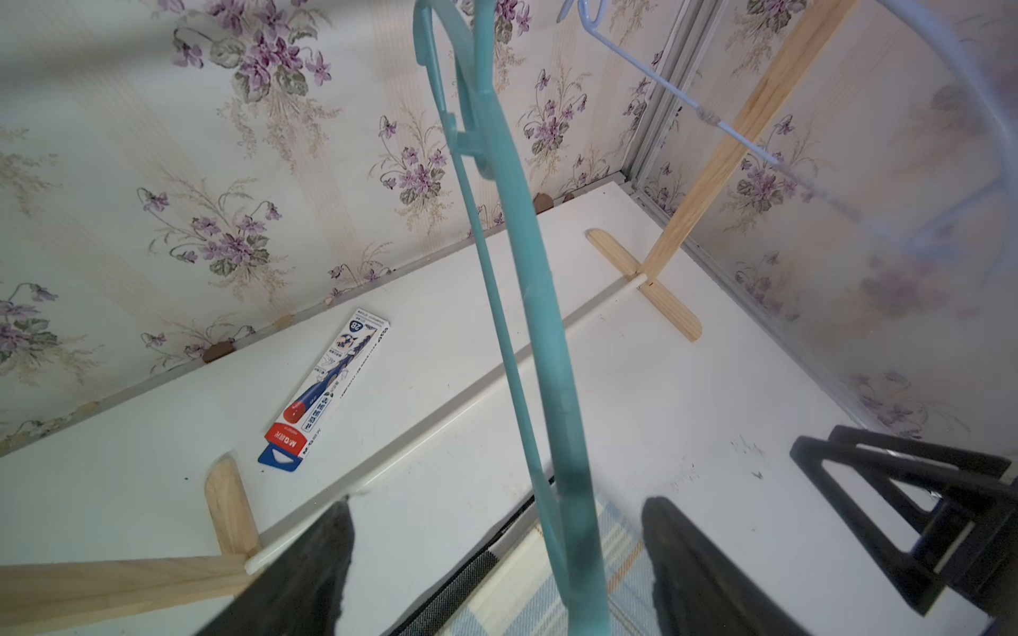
How wide is the small box, for grasping purposes? Answer: 5.0 centimetres
What distance is the small box from the camera at? Answer: 40.5 centimetres
